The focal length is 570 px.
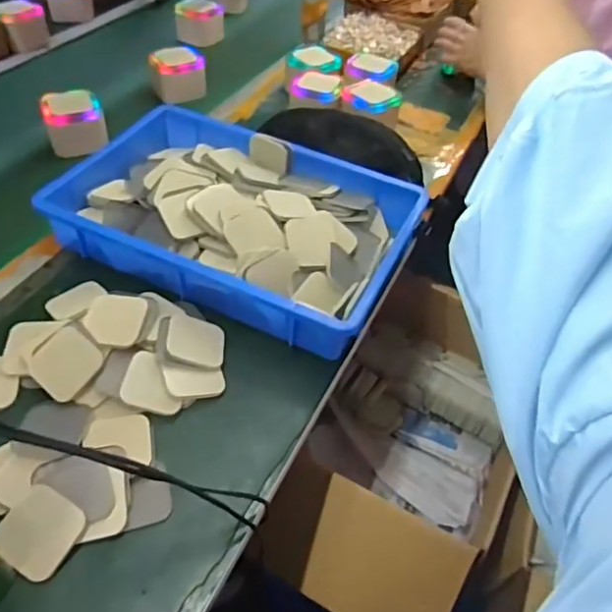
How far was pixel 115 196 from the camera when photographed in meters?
0.778

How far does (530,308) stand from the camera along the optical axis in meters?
0.265

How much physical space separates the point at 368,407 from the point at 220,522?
50.4 centimetres

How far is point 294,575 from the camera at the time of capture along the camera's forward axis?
70.9 centimetres

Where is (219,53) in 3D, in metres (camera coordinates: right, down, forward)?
(-0.208, -0.608, 1.366)

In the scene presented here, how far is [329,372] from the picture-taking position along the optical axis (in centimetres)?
66.4

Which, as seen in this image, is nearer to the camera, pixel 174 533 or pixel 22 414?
pixel 174 533

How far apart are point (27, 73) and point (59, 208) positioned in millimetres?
533

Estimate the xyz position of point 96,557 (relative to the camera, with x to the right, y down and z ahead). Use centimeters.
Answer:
(-18.4, 22.1, 50.0)

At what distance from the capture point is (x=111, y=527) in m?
0.515

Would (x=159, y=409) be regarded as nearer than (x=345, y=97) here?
Yes

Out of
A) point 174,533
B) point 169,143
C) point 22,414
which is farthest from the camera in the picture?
point 169,143

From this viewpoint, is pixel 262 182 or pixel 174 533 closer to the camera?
pixel 174 533

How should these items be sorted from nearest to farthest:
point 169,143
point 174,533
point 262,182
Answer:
1. point 174,533
2. point 262,182
3. point 169,143

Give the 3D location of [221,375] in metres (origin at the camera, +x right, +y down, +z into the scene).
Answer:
(-0.095, 0.078, 0.636)

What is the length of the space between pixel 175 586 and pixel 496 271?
39.1 cm

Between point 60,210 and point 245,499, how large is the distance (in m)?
0.421

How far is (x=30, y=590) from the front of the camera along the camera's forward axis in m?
0.482

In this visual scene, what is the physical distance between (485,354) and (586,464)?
3.27 inches

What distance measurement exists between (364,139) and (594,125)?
66.7 cm

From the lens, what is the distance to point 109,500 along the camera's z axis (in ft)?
1.716

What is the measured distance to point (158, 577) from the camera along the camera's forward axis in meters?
0.494

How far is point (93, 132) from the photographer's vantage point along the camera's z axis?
3.030ft
